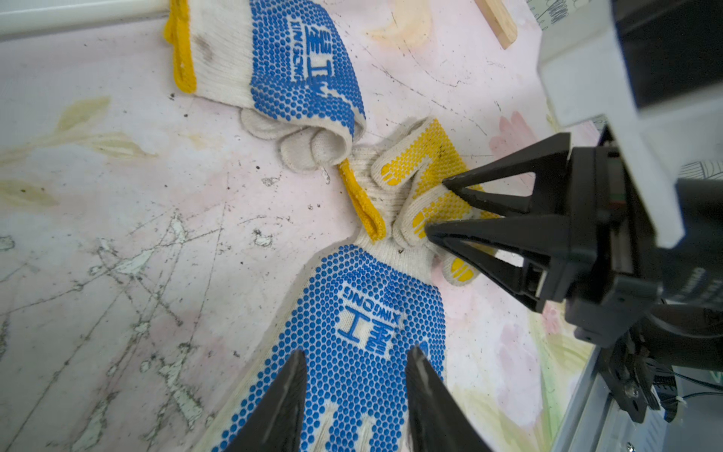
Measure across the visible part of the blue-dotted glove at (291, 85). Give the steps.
True size: about 11.4 cm
Edge pixels: (177, 85), (357, 85)
Apparent size = 357 - 177 = 180 px
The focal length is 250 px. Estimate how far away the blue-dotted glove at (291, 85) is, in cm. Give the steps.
Distance = focal length * true size / apparent size = 250 * 11.4 / 180 = 15.8 cm
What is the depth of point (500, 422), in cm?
20.5
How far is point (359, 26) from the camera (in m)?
0.246
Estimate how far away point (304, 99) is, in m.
0.157
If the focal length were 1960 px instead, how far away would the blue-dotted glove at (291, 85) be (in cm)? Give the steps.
Distance = focal length * true size / apparent size = 1960 * 11.4 / 180 = 124.1 cm
